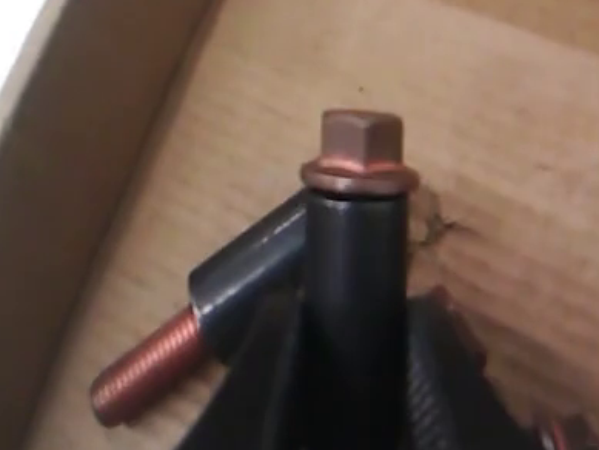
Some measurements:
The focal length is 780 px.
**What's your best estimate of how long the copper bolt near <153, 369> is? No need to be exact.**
About 0.03 meters.

